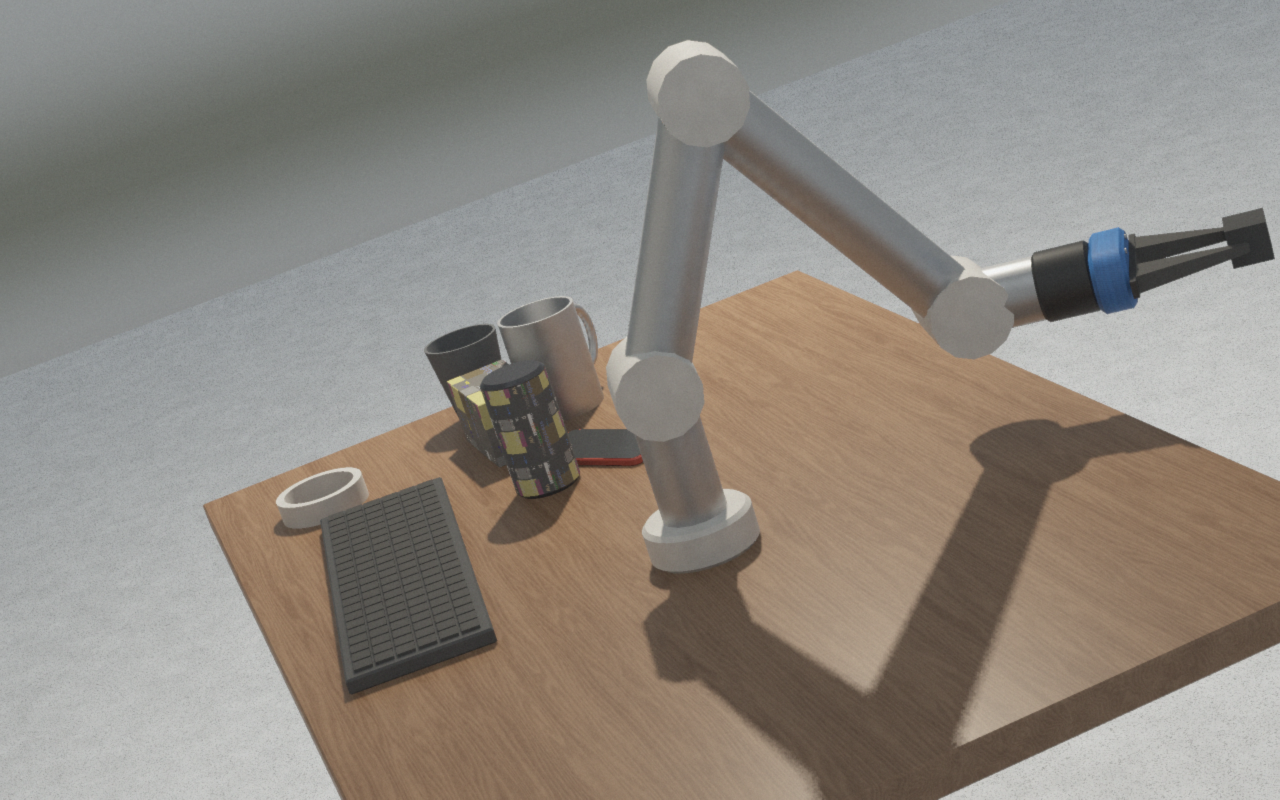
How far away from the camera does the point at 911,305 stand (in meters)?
1.956

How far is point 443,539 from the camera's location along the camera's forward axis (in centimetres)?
210.5

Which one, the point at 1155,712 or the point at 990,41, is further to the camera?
the point at 990,41

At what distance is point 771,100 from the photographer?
22.948 ft

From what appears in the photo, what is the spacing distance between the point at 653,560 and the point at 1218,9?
15.916 feet

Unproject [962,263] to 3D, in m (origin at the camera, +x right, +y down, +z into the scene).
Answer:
(0.284, -0.120, 1.985)

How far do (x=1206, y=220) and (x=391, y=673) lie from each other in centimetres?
311.4

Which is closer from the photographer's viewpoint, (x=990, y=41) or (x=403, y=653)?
(x=403, y=653)

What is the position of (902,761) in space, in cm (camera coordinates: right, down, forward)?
(17.4, 24.0, 149.5)

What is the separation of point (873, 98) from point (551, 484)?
4586mm

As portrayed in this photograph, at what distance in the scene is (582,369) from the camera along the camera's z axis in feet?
7.810

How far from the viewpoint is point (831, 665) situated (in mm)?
1658

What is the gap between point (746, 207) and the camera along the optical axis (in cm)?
584.4

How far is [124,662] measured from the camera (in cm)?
410.7

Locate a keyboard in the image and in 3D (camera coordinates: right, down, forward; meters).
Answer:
(402, 586), at (-0.214, 0.168, 2.032)

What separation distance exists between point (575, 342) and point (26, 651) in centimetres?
230.8

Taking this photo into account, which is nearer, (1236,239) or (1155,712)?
(1236,239)

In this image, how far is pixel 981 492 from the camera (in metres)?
1.873
